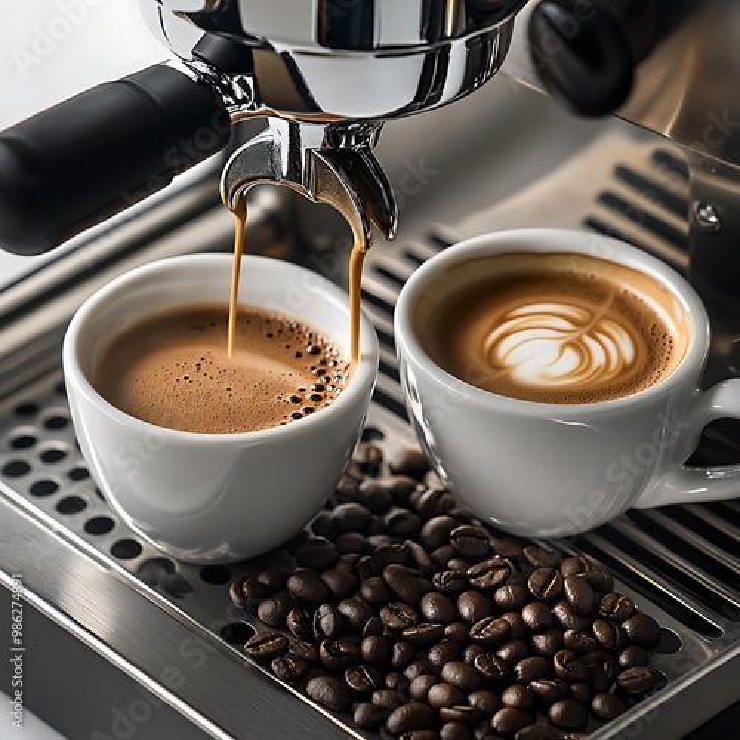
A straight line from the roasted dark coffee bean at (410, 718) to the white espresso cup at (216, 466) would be 7.2 centimeters long.
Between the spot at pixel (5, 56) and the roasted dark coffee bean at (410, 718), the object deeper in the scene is the spot at pixel (5, 56).
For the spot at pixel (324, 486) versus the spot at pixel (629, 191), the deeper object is the spot at pixel (629, 191).
